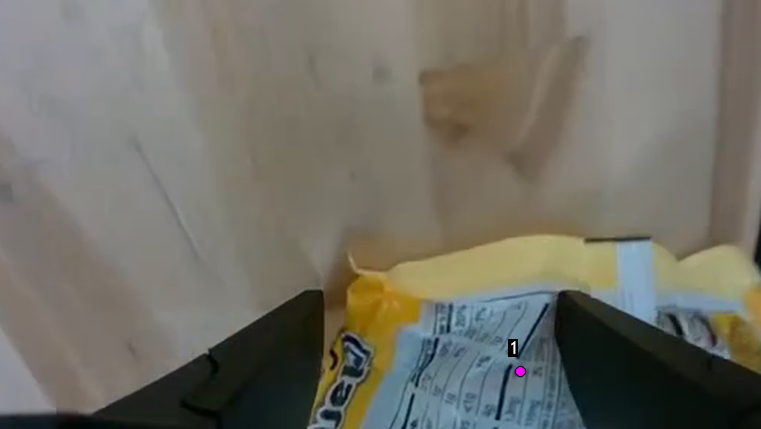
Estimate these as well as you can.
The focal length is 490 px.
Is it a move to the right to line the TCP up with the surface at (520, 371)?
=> yes
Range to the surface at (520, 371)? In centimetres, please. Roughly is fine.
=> approx. 10 cm
